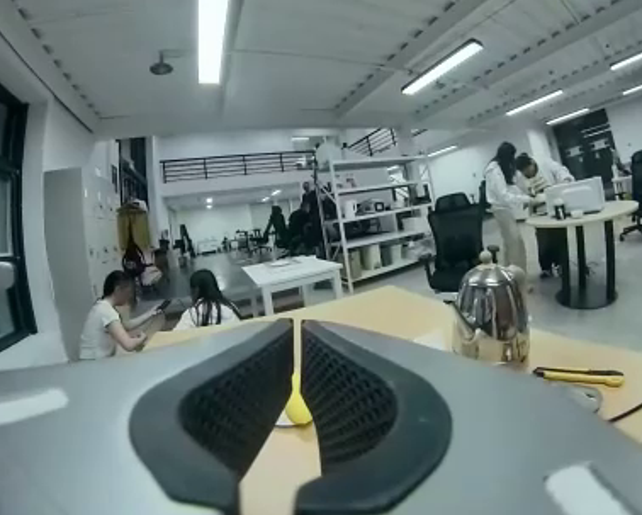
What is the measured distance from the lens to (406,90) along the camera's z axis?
8.918ft

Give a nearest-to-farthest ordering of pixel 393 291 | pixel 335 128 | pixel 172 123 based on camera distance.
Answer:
pixel 393 291, pixel 172 123, pixel 335 128

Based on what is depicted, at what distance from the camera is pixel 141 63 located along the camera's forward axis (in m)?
1.663

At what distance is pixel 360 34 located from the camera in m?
1.936

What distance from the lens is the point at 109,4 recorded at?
882 mm

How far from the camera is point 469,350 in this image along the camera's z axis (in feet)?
1.524

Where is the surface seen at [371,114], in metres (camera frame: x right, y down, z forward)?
(0.940, -2.482, 4.033)

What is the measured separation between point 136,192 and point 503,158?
17.920 ft

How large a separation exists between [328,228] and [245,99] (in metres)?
2.347

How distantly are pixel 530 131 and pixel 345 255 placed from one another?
420.3 centimetres

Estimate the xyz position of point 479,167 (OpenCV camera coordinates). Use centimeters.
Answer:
(314.4, -160.2, 439.4)

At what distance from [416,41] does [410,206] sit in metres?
2.484

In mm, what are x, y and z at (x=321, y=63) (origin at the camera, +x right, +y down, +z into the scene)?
(45, -2176, 2369)

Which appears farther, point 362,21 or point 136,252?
point 136,252

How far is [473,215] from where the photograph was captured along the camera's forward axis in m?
2.124

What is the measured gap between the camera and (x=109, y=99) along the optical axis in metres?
2.059

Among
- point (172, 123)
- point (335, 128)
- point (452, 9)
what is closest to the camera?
point (452, 9)

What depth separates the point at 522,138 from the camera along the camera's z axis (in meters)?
3.833

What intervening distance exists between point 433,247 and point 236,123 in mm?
3720

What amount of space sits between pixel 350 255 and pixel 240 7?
122.81 inches

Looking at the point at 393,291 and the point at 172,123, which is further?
the point at 172,123

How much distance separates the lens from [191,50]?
5.551ft

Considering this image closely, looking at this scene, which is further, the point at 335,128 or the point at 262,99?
the point at 335,128
